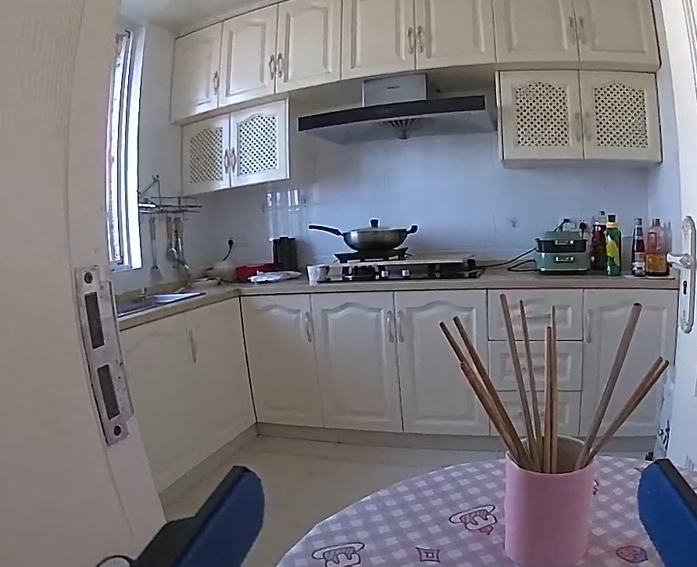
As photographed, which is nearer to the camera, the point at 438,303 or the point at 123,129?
the point at 438,303

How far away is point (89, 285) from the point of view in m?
0.350

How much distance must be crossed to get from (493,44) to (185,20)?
1758 millimetres

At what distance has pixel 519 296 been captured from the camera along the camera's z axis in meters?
1.881

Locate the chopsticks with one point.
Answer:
(546, 390)

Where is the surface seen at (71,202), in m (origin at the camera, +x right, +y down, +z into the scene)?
(-0.217, -0.065, 0.326)

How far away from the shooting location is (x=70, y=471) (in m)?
0.300

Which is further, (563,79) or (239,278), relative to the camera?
(239,278)

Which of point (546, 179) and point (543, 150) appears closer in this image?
point (543, 150)

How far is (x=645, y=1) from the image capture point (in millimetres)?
1647

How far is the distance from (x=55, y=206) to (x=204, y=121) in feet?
8.559

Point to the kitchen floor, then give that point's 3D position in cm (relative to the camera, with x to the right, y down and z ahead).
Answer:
(323,468), at (-13.0, 80.0, 201.4)

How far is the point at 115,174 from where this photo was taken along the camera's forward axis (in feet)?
7.810

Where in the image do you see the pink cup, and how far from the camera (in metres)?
[550,513], 0.346 metres

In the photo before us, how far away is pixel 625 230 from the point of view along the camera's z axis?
1.879m

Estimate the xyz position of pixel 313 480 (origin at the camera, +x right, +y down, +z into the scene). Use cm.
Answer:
(-17.0, 81.5, 191.6)

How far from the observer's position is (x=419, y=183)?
8.274ft

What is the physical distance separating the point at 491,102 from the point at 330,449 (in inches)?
73.09

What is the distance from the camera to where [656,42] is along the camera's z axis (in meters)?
1.660

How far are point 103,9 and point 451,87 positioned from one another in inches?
87.56
